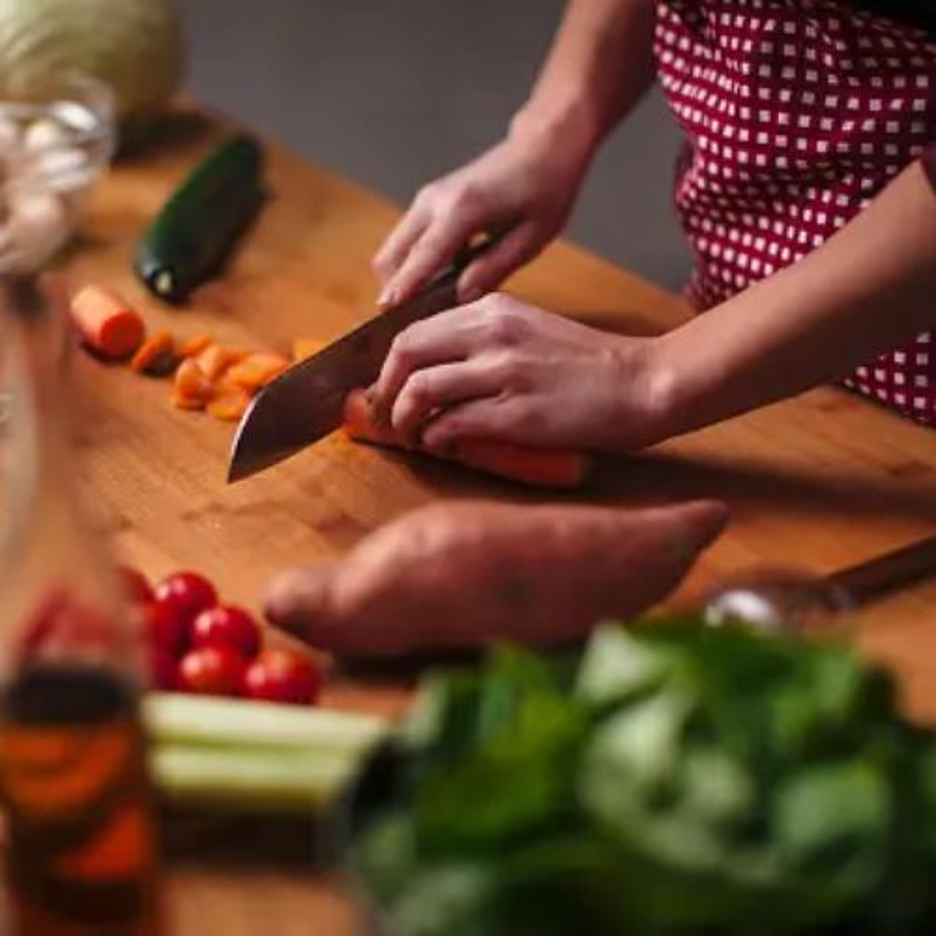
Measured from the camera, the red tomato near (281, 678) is 148.0 cm away.
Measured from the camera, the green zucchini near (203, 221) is 197.2 cm away.
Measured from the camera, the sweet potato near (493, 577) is 149.6 cm away.
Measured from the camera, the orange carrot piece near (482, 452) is 169.7 cm away.
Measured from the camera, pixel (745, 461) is 173.2 cm away.
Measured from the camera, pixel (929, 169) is 162.0 cm away.
